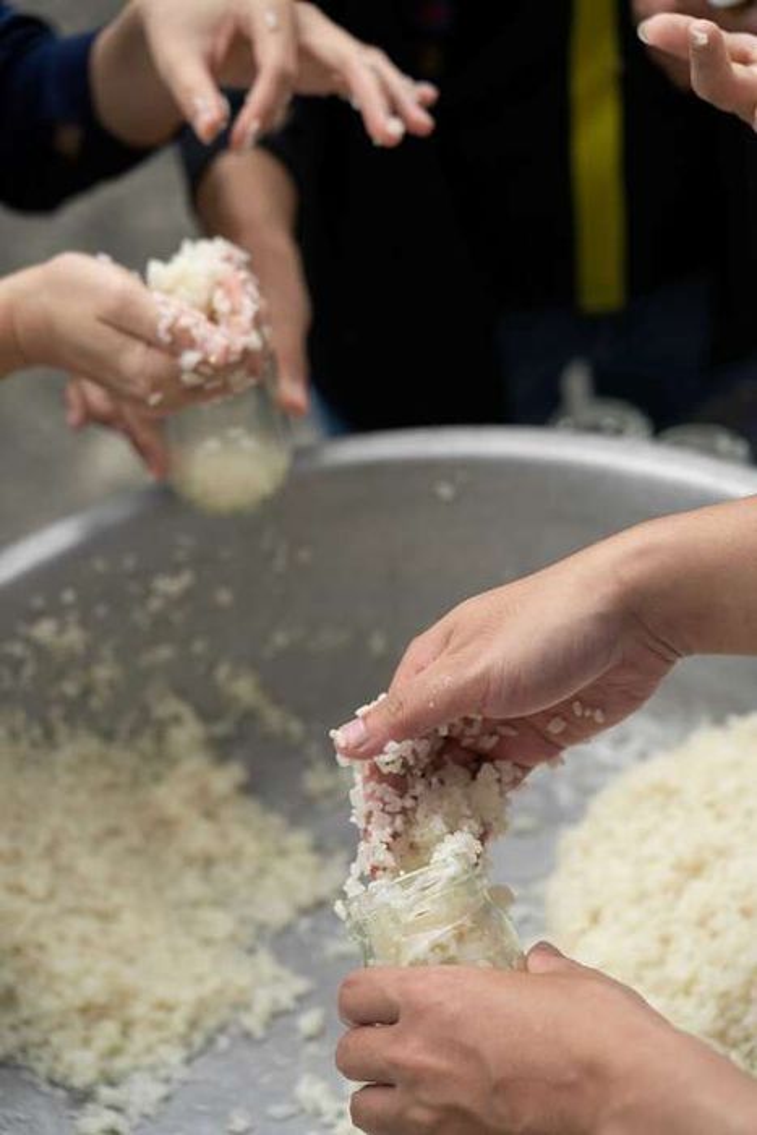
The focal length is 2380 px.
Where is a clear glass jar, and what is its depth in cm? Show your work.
Pixel: (435, 921)
Opposite edges: (347, 915), (513, 926)
Apparent size = √((513 - 347)² + (926 - 915)²) = 166 px
Actual size ≈ 7.5 cm
Depth = focal length · actual size / apparent size = 2380 · 7.5 / 166 = 107.5 cm
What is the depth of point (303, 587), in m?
1.50
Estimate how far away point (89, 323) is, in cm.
133.6
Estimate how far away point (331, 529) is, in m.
1.50
